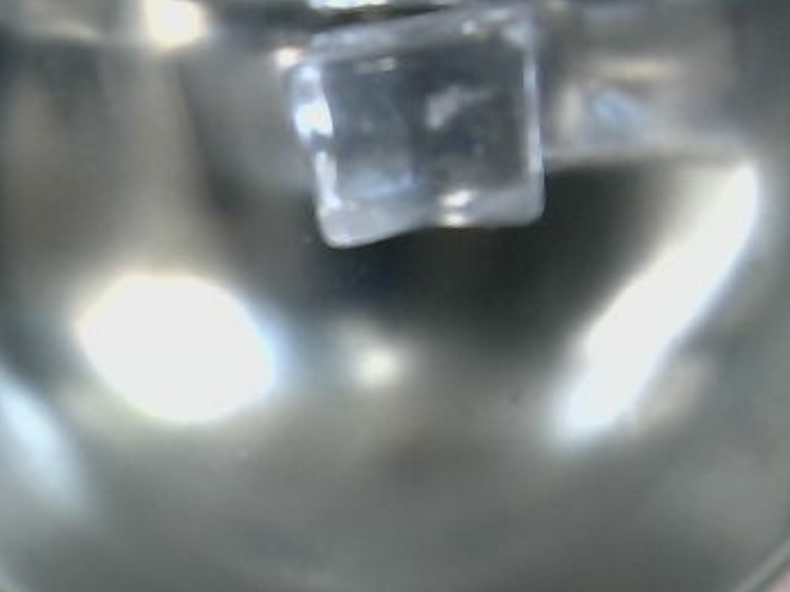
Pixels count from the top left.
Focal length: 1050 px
[request] How wide is the ice at column 413, row 110 where the fingers would close on it in inches? Reply in plain English.
[reply] Probably around 1.0 inches.
[request] depth from camera for the ice at column 413, row 110
Use inches. Reply in plain English.
[reply] The ice at column 413, row 110 sits about 4.4 inches away.
